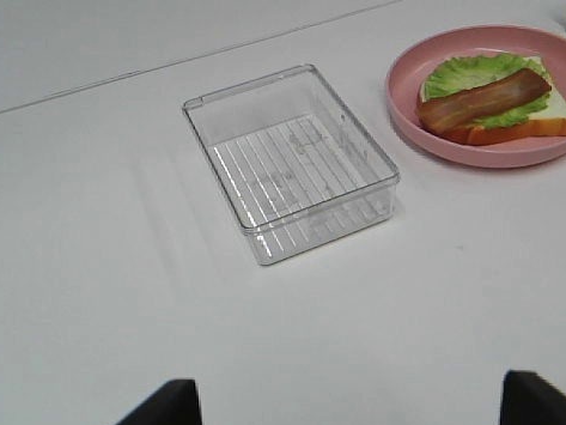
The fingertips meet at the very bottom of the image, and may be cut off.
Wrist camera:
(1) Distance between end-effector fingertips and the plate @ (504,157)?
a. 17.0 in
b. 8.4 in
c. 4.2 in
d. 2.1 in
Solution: a
